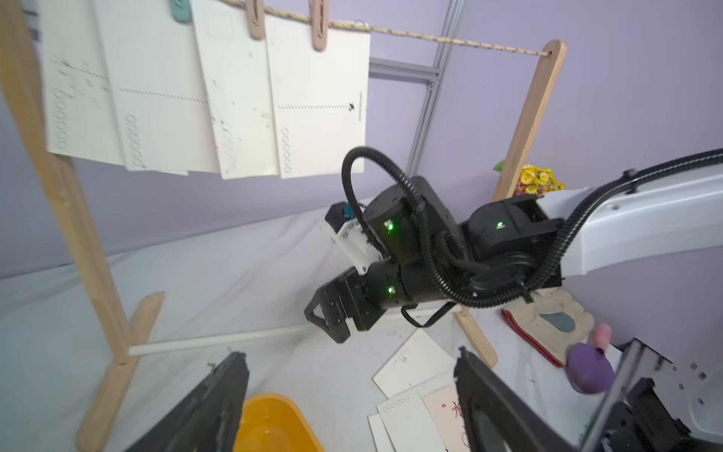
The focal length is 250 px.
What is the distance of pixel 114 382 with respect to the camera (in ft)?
1.14

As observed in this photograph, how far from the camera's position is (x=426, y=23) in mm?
710

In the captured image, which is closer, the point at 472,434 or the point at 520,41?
the point at 472,434

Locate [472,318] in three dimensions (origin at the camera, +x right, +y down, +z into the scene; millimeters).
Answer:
(248, 191, 537)

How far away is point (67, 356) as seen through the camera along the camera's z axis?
1.223 ft

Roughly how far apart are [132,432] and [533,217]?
0.52 meters

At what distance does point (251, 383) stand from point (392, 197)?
1.127 feet

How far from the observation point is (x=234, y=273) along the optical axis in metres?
0.54

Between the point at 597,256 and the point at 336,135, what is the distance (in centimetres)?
25.7

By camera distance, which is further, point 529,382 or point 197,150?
point 529,382

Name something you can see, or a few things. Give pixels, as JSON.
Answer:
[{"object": "strings", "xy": [450, 42]}]

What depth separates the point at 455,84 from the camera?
0.79m

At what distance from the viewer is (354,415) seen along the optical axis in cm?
37.1

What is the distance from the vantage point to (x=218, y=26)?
0.686 ft

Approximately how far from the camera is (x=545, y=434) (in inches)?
2.41

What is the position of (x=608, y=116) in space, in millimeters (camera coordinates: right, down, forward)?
(536, -209, 536)

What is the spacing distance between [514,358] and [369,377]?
0.29 m

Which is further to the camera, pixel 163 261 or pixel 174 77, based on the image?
pixel 163 261
